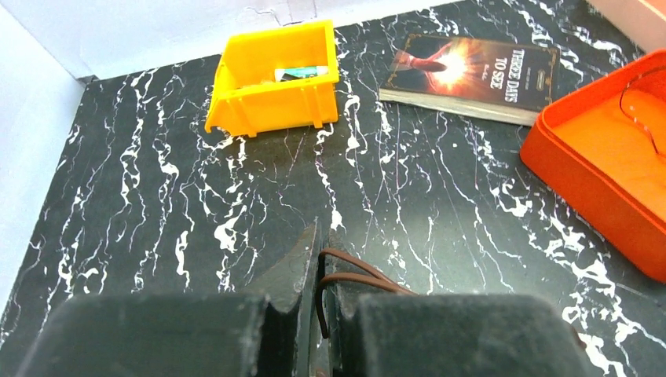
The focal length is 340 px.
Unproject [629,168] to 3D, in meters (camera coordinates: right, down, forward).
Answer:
(0.316, -0.024, 0.350)

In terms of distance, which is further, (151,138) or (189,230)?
(151,138)

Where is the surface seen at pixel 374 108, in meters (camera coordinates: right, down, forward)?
(0.063, -0.110, 0.452)

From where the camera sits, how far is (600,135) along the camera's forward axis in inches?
14.76

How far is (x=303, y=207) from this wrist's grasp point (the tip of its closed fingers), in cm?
24.0

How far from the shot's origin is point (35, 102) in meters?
0.52

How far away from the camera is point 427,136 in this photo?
0.41 m

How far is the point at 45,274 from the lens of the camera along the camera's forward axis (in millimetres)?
391

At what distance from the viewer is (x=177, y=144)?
471 mm

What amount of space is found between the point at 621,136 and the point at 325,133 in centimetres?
33.6

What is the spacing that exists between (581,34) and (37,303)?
0.77 metres

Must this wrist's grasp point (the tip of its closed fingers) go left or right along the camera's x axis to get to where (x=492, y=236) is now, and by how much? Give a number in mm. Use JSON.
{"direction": "right", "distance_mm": 168}

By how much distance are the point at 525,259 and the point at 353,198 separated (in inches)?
7.12

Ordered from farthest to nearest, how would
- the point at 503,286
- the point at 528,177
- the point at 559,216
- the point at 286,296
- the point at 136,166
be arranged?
the point at 136,166 > the point at 528,177 > the point at 559,216 > the point at 503,286 > the point at 286,296

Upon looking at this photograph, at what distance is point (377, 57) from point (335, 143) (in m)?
0.17

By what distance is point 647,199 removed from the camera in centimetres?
33.2

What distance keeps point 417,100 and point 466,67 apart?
0.290 ft

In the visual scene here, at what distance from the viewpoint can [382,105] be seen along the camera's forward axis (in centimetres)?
45.4

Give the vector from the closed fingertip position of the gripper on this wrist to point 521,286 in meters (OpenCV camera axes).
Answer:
(0.181, 0.069, 0.160)

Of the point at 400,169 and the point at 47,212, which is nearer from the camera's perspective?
the point at 400,169

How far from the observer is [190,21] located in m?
0.55

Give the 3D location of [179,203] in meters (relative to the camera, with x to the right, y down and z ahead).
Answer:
(-0.181, 0.014, 0.417)

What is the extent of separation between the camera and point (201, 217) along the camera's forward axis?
1.318 feet

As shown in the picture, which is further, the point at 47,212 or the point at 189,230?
the point at 47,212

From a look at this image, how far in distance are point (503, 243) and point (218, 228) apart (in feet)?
1.00

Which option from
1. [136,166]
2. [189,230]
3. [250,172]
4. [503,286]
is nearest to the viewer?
[503,286]

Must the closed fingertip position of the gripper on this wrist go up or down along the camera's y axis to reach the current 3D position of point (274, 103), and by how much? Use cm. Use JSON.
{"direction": "up", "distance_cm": 12.4}
